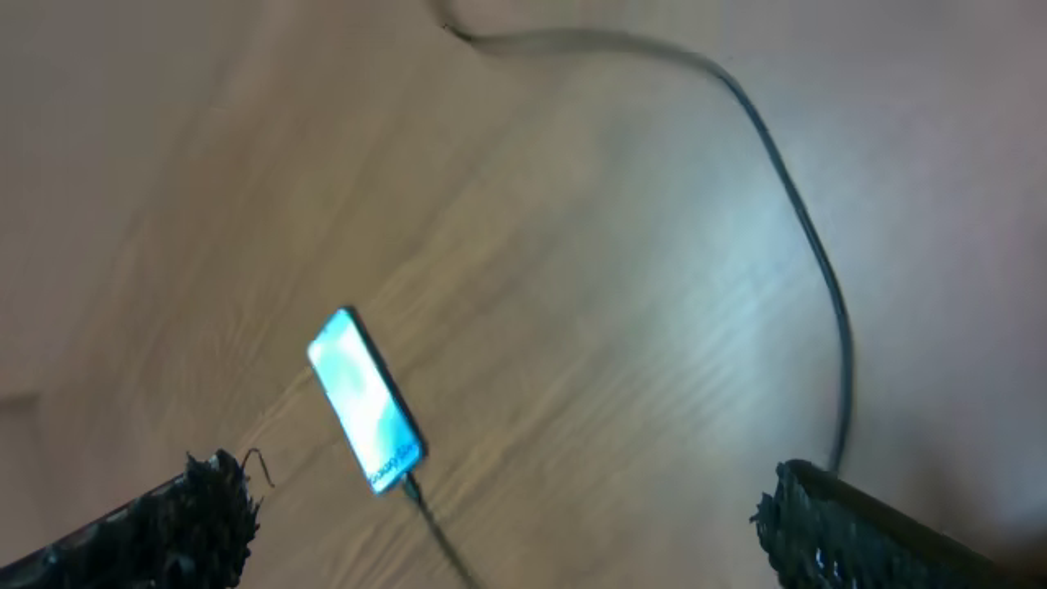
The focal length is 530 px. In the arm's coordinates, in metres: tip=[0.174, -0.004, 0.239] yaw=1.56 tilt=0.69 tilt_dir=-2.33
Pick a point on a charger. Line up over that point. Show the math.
Charger: pixel (799, 205)
Spot straight below the gripper: (744, 360)
Error right in the image: about 0.030 m
Error up in the image: about 0.088 m
Image right, in the arm's axes = (cos(yaw), sin(yaw)) = (cos(1.56), sin(1.56)) = (0.011, 1.000)
Image up, in the arm's axes = (-sin(yaw), cos(yaw)) = (-1.000, 0.011)
Move = error right * image right + error up * image up = 0.030 * (0.011, 1.000) + 0.088 * (-1.000, 0.011) = (-0.088, 0.031) m
New position = tip + move = (0.174, -0.004) + (-0.088, 0.031) = (0.086, 0.027) m
Length of the move = sqrt((-0.088)^2 + 0.031^2) = 0.093 m
Already lined up (within 0.02 m)? 0.093 >= 0.02, so no
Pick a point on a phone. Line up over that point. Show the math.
Phone: pixel (367, 401)
Spot straight below the gripper: (744, 360)
Error right in the image: about -0.312 m
Error up in the image: about -0.055 m
Image right, in the arm's axes = (cos(yaw), sin(yaw)) = (cos(1.56), sin(1.56)) = (0.011, 1.000)
Image up, in the arm's axes = (-sin(yaw), cos(yaw)) = (-1.000, 0.011)
Move = error right * image right + error up * image up = -0.312 * (0.011, 1.000) + (-0.055) * (-1.000, 0.011) = (0.052, -0.313) m
New position = tip + move = (0.174, -0.004) + (0.052, -0.313) = (0.226, -0.317) m
Length of the move = sqrt(0.052^2 + (-0.313)^2) = 0.317 m
Already lined up (within 0.02 m)? 0.317 >= 0.02, so no
